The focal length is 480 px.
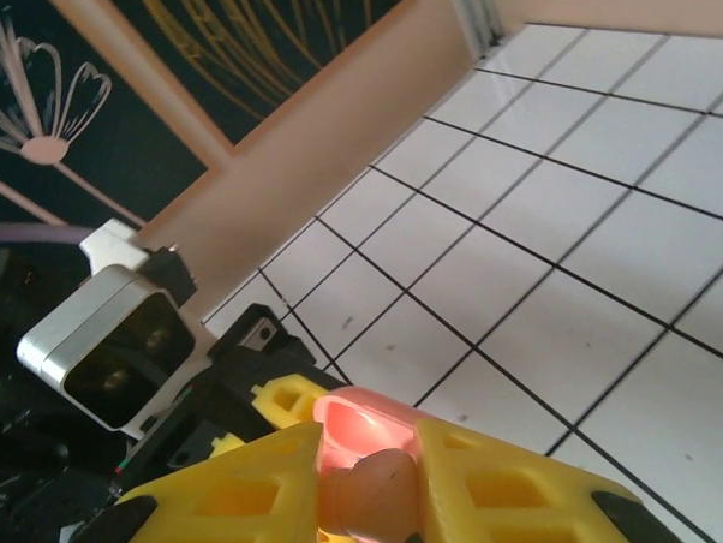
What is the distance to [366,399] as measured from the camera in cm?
14.3

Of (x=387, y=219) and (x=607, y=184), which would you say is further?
(x=387, y=219)

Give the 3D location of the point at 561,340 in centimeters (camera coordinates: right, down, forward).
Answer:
(15.5, 5.4, 36.7)

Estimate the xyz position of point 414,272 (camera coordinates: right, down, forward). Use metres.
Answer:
(0.054, 0.001, 0.482)

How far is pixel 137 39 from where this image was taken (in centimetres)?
50.5

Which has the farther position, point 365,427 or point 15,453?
point 15,453

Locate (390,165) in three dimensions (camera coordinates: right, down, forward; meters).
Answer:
(0.038, -0.137, 0.611)

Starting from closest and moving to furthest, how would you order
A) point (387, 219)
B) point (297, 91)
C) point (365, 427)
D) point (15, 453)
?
point (365, 427), point (15, 453), point (387, 219), point (297, 91)

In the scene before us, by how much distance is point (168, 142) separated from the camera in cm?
56.7

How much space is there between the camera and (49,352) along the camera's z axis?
136mm

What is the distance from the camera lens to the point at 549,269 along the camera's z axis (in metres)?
0.410

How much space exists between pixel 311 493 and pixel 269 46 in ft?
1.992

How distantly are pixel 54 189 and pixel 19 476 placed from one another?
39.5 cm

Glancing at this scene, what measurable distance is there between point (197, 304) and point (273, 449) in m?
0.611

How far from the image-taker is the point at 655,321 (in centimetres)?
34.2

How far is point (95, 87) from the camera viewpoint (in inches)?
19.86

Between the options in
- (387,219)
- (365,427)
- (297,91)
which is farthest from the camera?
(297,91)

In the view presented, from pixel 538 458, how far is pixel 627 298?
1.114 ft

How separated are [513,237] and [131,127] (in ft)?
1.438

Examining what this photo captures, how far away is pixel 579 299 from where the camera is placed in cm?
38.0

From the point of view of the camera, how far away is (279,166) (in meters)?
0.649

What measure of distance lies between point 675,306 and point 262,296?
0.422 metres

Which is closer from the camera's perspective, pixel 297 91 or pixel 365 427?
pixel 365 427
